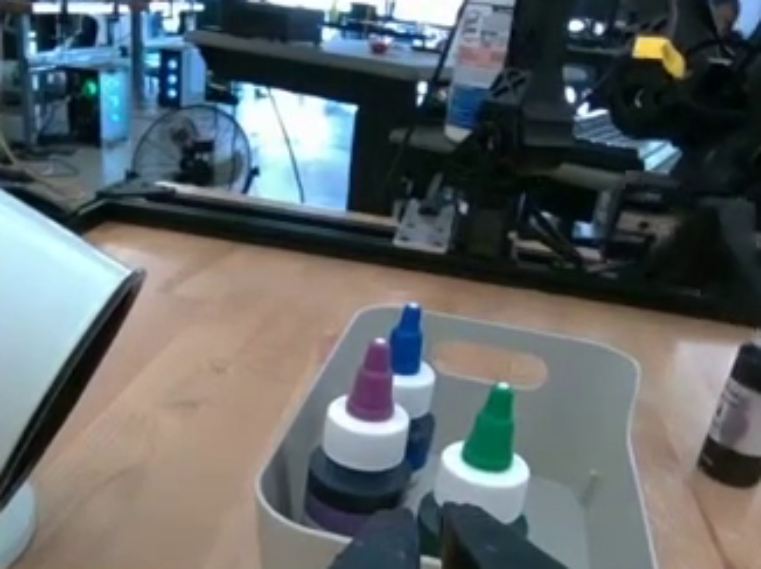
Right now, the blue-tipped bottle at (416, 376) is 6.9in from the gripper tips.
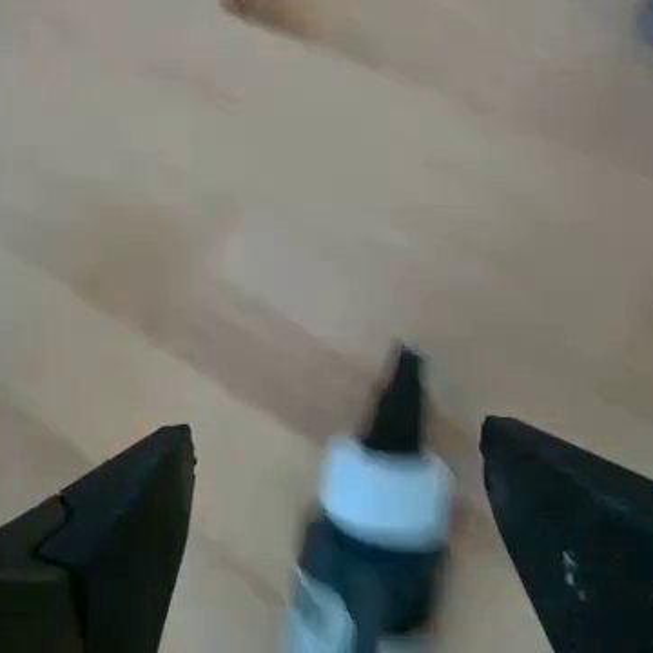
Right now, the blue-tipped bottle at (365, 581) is 1.5in from the gripper tips.
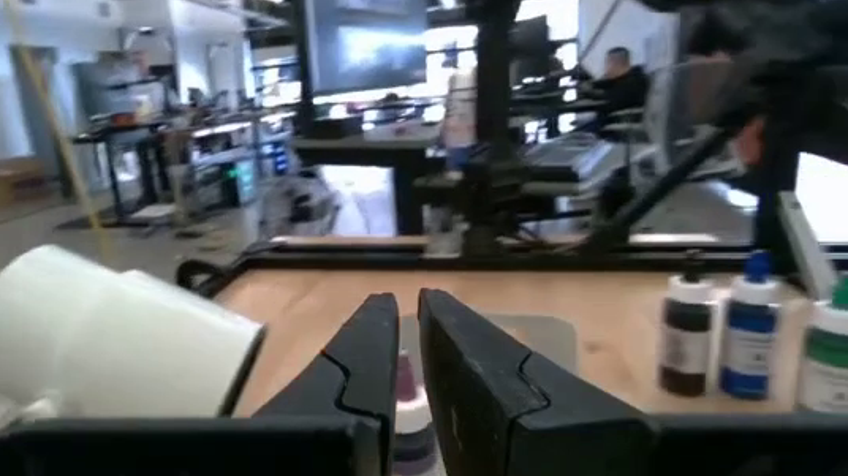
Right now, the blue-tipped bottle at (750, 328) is 16.5in from the gripper tips.
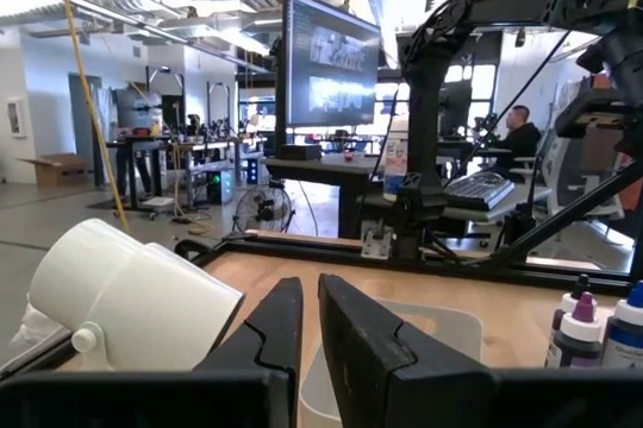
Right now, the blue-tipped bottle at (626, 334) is 17.0in from the gripper tips.
